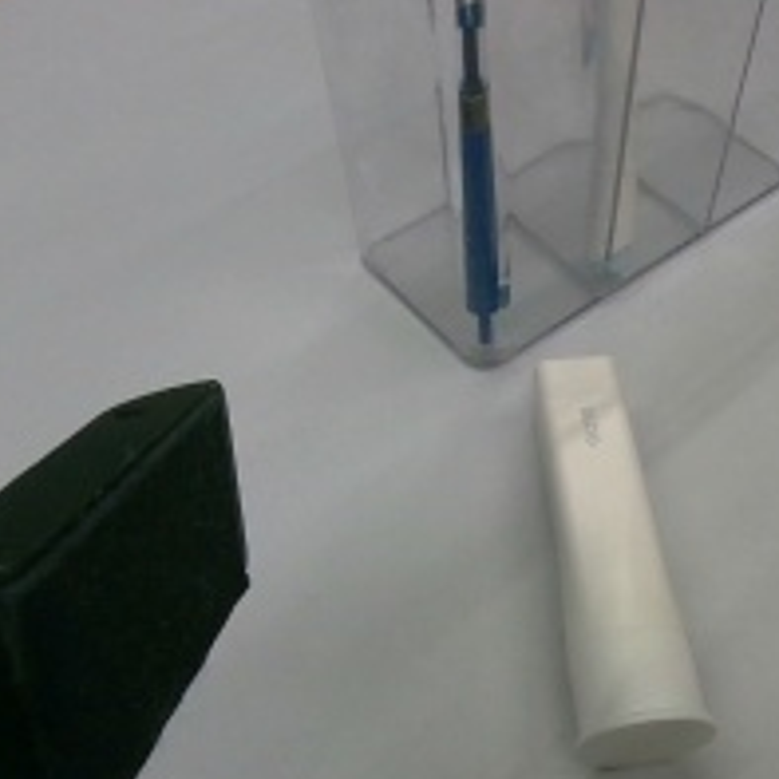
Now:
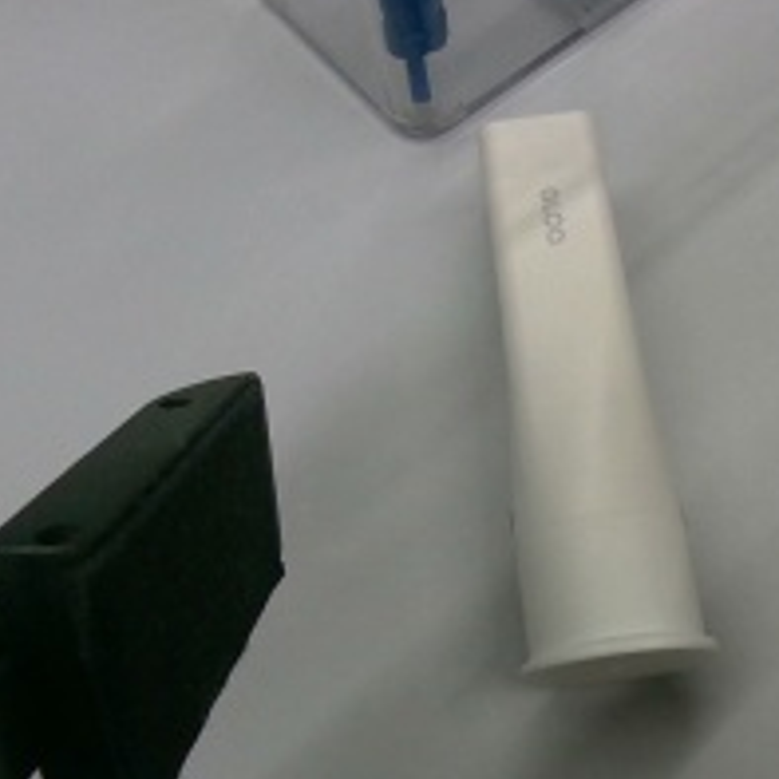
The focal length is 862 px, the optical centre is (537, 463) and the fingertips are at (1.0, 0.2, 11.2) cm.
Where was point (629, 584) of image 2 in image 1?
[656, 675]
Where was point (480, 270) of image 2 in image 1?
[529, 465]
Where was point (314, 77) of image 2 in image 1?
[402, 320]
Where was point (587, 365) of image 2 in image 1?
[619, 528]
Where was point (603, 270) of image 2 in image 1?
[628, 464]
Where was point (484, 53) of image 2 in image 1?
[531, 310]
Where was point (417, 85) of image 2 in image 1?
[483, 330]
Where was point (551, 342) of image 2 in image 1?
[595, 511]
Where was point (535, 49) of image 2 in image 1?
[566, 310]
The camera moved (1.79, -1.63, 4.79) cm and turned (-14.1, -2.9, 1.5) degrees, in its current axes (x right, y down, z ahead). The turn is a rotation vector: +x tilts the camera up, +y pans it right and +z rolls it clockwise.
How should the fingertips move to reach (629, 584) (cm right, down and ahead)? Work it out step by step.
Match in image 1: (656, 675)
Lens distortion: small
Corrected for the turn = (656, 675) rotated by (14.1, 2.9, -1.5) degrees = (700, 456)
Shift in y = 456 - 584 = -128 px
Pixels from centre = 456 - 463 = -7 px
Depth = (focal length * move down - pixels from centre * move ahead) / shift = (862 * (-1.63) - (-7) * 4.79) / (-128) = (-1405.06 - (-33.53)) / (-128) = -1371.53 / (-128) = 10.7 cm
Right of the camera = (x - centre x) * depth / focal length = (629 - 537) * 10.7 / 862 = 1.1 cm
Down from the camera = (y - centre y) * depth / focal length = (584 - 463) * 10.7 / 862 = 1.5 cm
From the fingertips = (right, down, depth) - fingertips = (1.1, 1.5, 10.7) - (1.0, 0.2, 11.2) = (0.1, 1.3, -0.5) cm
Is that point where the fingertips would close? maybe
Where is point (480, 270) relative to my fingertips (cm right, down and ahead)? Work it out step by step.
Match in image 1: (529, 465)
Lens distortion: small
Corrected for the turn = (529, 465) rotated by (14.1, 2.9, -1.5) degrees = (570, 248)
Shift in x = 570 - 480 = 90 px
Pixels from centre = 570 - 537 = 33 px
Depth = (focal length * move right - pixels from centre * move ahead) / shift = (862 * 1.79 - 33 * 4.79) / 90 = (1542.98 - 158.07) / 90 = 1384.91 / 90 = 15.4 cm
Right of the camera = (x - centre x) * depth / focal length = (480 - 537) * 15.4 / 862 = -1.0 cm
Down from the camera = (y - centre y) * depth / focal length = (270 - 463) * 15.4 / 862 = -3.4 cm
From the fingertips = (right, down, depth) - fingertips = (-1.0, -3.4, 15.4) - (1.0, 0.2, 11.2) = (-2.0, -3.6, 4.2) cm
Is that point where the fingertips would close? no
